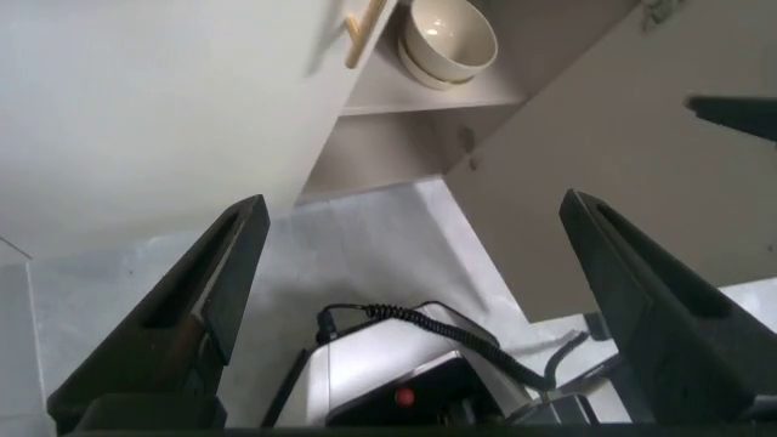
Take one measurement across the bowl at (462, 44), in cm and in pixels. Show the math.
True size ≈ 15.5 cm
Edge pixels: (398, 44), (497, 44)
Size in pixels = 497 - 398 = 99 px
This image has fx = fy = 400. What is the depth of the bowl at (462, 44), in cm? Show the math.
Depth = focal length · true size / size in pixels = 400 · 15.5 / 99 = 62.6 cm
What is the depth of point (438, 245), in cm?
100.5
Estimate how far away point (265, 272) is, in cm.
80.9
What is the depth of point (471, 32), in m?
0.635
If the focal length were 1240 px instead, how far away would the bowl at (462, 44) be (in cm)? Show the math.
Depth = focal length · true size / size in pixels = 1240 · 15.5 / 99 = 194.1 cm
